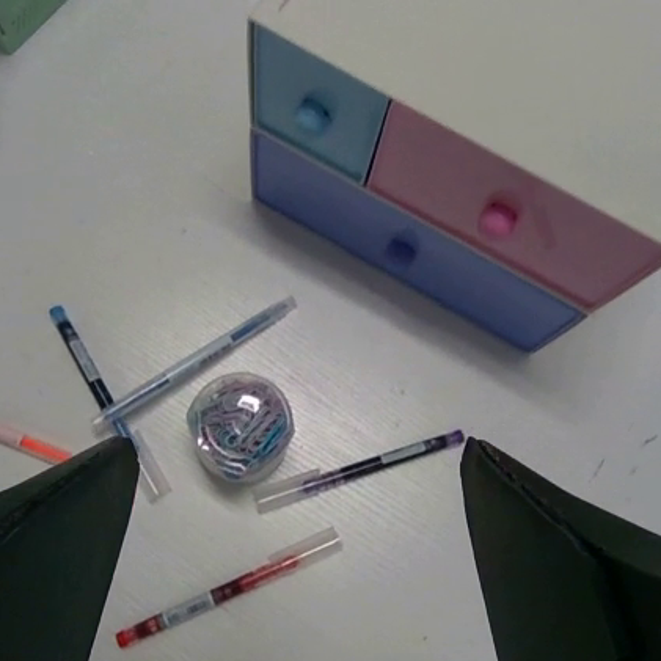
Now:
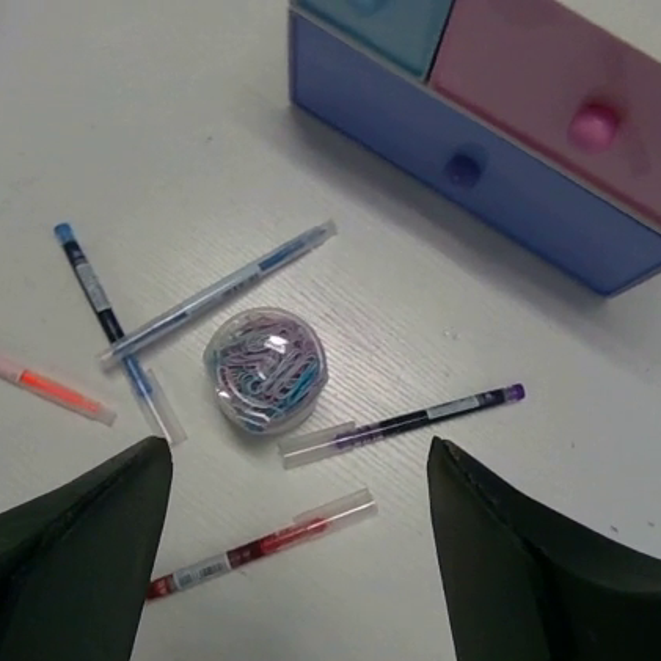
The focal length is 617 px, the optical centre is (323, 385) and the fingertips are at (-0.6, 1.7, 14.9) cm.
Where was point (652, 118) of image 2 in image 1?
[539, 213]
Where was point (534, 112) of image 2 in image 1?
[452, 207]
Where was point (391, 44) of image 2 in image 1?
[336, 157]
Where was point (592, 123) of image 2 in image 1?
[496, 216]
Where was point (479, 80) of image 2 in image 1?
[407, 184]
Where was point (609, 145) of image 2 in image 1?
[511, 232]
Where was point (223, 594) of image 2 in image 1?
[208, 629]
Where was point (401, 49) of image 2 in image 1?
[344, 160]
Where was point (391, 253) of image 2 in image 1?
[344, 322]
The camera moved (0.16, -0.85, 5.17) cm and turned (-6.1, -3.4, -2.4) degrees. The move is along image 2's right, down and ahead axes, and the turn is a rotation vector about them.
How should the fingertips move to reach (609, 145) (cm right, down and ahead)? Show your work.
In image 1: (511, 232)
Lens distortion: too large to triangulate
Depth ≈ 25.1 cm
Right of the camera ≈ 11.8 cm
Down from the camera ≈ -9.9 cm
Offset = (right, down, depth) - fingertips = (11.8, -9.9, 25.1) - (-0.6, 1.7, 14.9) = (12.4, -11.6, 10.2) cm
If I closed now, would that point be between the fingertips? no
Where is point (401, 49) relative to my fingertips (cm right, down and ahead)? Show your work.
In image 1: (344, 160)
Lens distortion: small, but the point shifts too little to triangulate reliably
Depth ≈ 28.0 cm
Right of the camera ≈ 3.5 cm
Down from the camera ≈ -15.4 cm
Offset = (right, down, depth) - fingertips = (3.5, -15.4, 28.0) - (-0.6, 1.7, 14.9) = (4.1, -17.1, 13.1) cm
If I closed now, would that point be between the fingertips? no
